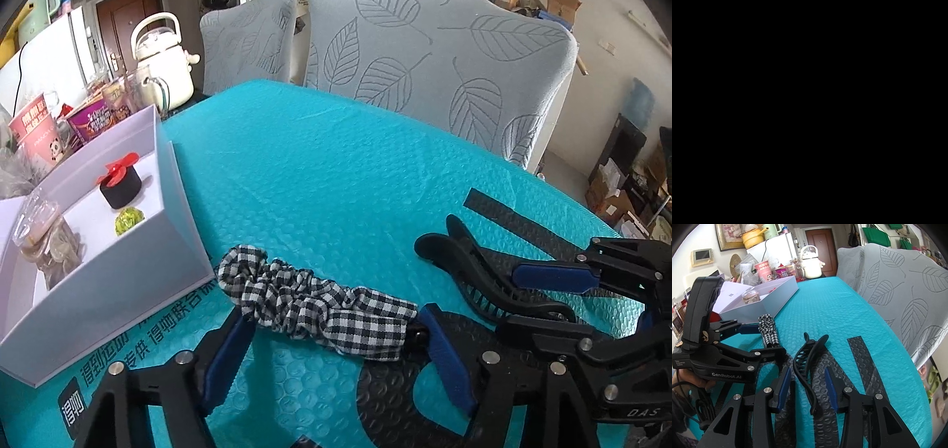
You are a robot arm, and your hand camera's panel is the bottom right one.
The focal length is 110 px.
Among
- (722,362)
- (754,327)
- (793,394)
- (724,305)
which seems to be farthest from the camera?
(724,305)

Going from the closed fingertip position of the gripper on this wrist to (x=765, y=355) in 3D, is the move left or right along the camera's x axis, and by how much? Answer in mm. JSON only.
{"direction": "left", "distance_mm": 54}

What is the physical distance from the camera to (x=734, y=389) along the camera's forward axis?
127 millimetres

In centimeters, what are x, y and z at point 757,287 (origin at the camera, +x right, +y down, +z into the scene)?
(-23.3, -24.8, 40.5)

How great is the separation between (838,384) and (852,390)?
15 millimetres

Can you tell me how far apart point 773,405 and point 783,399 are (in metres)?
0.012

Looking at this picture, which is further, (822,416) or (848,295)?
(848,295)

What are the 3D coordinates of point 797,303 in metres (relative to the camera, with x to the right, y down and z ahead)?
(-0.028, -0.105, 0.279)

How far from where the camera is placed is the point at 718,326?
13.2 centimetres

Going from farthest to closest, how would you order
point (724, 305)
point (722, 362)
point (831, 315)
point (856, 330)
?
point (724, 305)
point (831, 315)
point (856, 330)
point (722, 362)

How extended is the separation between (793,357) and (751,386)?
79 mm

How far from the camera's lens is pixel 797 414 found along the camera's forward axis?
9.6cm

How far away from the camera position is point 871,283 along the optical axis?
0.313 m

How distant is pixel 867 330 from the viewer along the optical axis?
154 mm

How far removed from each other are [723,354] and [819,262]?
566 mm

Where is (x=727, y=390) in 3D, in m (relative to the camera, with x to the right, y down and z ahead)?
(-0.133, 0.082, 0.126)

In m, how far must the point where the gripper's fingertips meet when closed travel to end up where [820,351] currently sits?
0.036

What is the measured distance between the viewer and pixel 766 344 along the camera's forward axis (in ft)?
0.497

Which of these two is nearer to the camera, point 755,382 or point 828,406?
point 828,406

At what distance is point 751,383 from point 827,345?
115mm

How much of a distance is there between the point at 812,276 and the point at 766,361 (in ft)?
1.681

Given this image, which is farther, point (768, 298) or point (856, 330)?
point (768, 298)

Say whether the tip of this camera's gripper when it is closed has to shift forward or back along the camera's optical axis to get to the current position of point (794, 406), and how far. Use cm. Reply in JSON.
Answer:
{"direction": "back", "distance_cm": 2.6}

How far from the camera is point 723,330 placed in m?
0.132

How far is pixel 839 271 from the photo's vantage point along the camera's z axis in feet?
2.332

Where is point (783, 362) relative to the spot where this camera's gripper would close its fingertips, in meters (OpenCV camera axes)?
(-0.037, -0.006, 0.022)

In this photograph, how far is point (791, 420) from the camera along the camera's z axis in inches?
3.61
